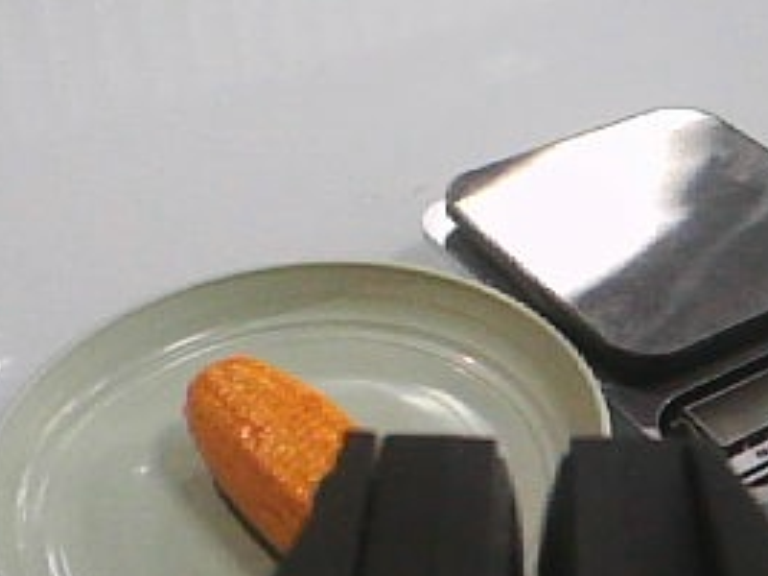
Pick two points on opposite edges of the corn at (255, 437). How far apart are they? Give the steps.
Actual size ≈ 4.3 cm
Edges: (224, 500), (287, 374)
Apparent size = √((287 − 224)² + (500 − 374)²) = 141 px
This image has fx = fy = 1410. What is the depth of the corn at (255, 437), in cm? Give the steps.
Depth = focal length × actual size ÷ apparent size = 1410 × 4.3 ÷ 141 = 43.0 cm
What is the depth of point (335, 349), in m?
0.52
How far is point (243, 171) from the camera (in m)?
0.65
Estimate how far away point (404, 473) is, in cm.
10.5
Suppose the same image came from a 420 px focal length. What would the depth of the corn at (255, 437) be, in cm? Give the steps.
Depth = focal length × actual size ÷ apparent size = 420 × 4.3 ÷ 141 = 12.8 cm
